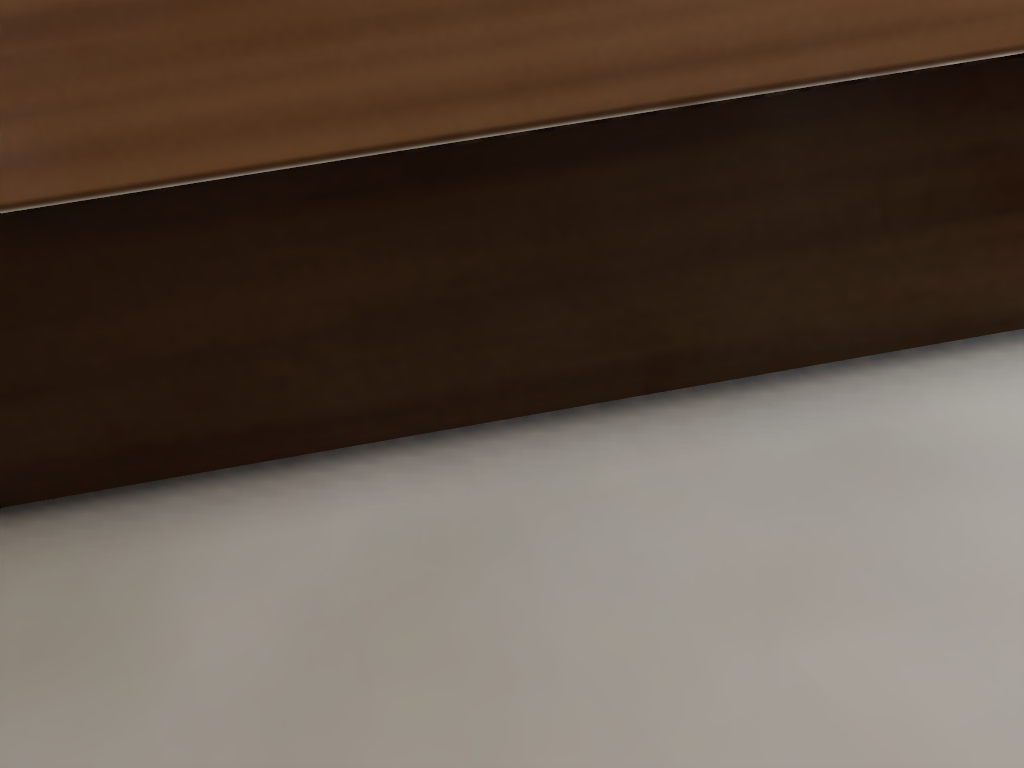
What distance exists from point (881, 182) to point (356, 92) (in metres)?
0.132

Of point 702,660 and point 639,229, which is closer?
point 702,660

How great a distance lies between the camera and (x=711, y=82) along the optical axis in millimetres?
167

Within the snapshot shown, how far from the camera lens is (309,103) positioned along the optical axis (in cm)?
16.0

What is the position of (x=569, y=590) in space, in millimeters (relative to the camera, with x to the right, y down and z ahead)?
(10, 34, 157)

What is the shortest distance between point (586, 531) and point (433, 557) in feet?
0.094

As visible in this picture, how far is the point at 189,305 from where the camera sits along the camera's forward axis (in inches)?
8.52

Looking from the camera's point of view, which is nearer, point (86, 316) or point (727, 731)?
point (727, 731)

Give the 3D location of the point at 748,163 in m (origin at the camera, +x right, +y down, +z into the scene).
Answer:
(0.055, -0.051, 0.221)

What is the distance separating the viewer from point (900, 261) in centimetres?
23.2

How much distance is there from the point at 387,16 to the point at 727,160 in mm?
95

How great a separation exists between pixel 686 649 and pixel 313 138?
4.06 inches

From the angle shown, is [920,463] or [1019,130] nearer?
[920,463]

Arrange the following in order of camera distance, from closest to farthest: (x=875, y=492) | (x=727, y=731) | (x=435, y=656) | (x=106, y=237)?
(x=727, y=731) < (x=435, y=656) < (x=875, y=492) < (x=106, y=237)

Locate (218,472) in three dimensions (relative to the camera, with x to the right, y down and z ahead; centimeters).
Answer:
(-7.1, 2.1, 22.8)

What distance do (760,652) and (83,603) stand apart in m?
0.122

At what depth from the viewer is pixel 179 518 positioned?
0.206 m

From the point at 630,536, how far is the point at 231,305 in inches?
4.24

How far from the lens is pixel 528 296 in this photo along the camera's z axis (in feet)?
0.737

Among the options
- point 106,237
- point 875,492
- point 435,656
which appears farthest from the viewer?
point 106,237

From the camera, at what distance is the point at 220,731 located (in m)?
0.135

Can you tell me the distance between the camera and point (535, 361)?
9.05 inches

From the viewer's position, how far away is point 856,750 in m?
0.114
